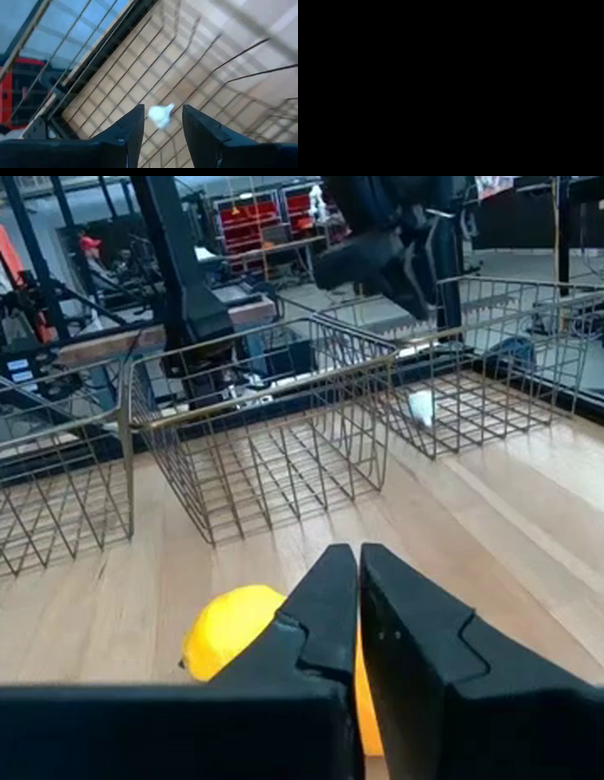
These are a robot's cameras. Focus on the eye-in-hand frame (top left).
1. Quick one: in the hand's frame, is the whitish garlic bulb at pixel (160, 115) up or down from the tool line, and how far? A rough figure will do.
down: 61 mm
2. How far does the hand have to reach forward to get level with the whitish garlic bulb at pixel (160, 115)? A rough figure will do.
96 mm
